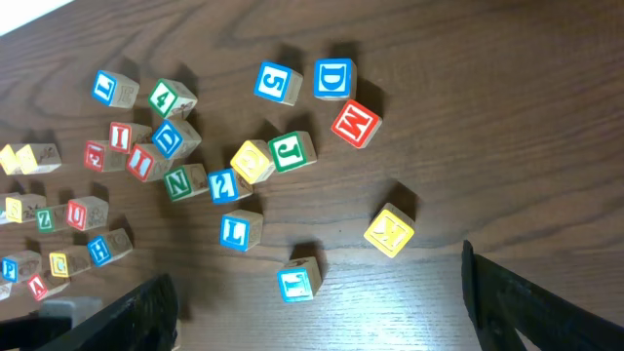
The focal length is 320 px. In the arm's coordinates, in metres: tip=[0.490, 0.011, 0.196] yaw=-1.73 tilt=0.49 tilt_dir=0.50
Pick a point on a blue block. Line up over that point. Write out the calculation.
Blue block: pixel (102, 93)
Going straight down, the gripper lands at: (380, 202)
Offset right in the picture: about -0.293 m
Offset up in the picture: about 0.110 m
Picture right, in the arm's axes = (cos(yaw), sin(yaw)) = (cos(-1.73), sin(-1.73)) = (-0.159, -0.987)
Picture up, in the arm's axes = (-sin(yaw), cos(yaw)) = (0.987, -0.159)
Move = offset right * picture right + offset up * picture up = -0.293 * (-0.159, -0.987) + 0.110 * (0.987, -0.159) = (0.155, 0.272) m
Target = tip + move = (0.490, 0.011) + (0.155, 0.272) = (0.645, 0.283) m
Length of the move = sqrt(0.155^2 + 0.272^2) = 0.313 m
Lined up already (within 0.02 m)? 0.313 >= 0.02, so no
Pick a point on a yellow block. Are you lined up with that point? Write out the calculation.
Yellow block: pixel (59, 267)
Going straight down, the gripper lands at: (380, 202)
Offset right in the picture: about -0.387 m
Offset up in the picture: about -0.098 m
Picture right, in the arm's axes = (cos(yaw), sin(yaw)) = (cos(-1.73), sin(-1.73)) = (-0.159, -0.987)
Picture up, in the arm's axes = (-sin(yaw), cos(yaw)) = (0.987, -0.159)
Move = offset right * picture right + offset up * picture up = -0.387 * (-0.159, -0.987) + (-0.098) * (0.987, -0.159) = (-0.035, 0.398) m
Target = tip + move = (0.490, 0.011) + (-0.035, 0.398) = (0.455, 0.409) m
Length of the move = sqrt((-0.035)^2 + 0.398^2) = 0.400 m
Lined up (within 0.02 m)? 0.400 >= 0.02, so no
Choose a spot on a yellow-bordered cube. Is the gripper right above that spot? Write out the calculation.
Yellow-bordered cube: pixel (388, 234)
Going straight down, the gripper lands at: (380, 202)
Offset right in the picture: about 0.010 m
Offset up in the picture: about -0.022 m
Picture right, in the arm's axes = (cos(yaw), sin(yaw)) = (cos(-1.73), sin(-1.73)) = (-0.159, -0.987)
Picture up, in the arm's axes = (-sin(yaw), cos(yaw)) = (0.987, -0.159)
Move = offset right * picture right + offset up * picture up = 0.010 * (-0.159, -0.987) + (-0.022) * (0.987, -0.159) = (-0.023, -0.006) m
Target = tip + move = (0.490, 0.011) + (-0.023, -0.006) = (0.467, 0.005) m
Length of the move = sqrt((-0.023)^2 + (-0.006)^2) = 0.024 m
Lined up (within 0.02 m)? 0.024 >= 0.02, so no
